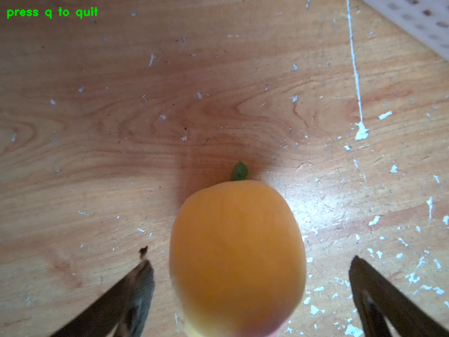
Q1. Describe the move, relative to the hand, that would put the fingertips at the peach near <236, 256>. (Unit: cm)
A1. left 0.4cm, up 2.3cm, back 1.1cm

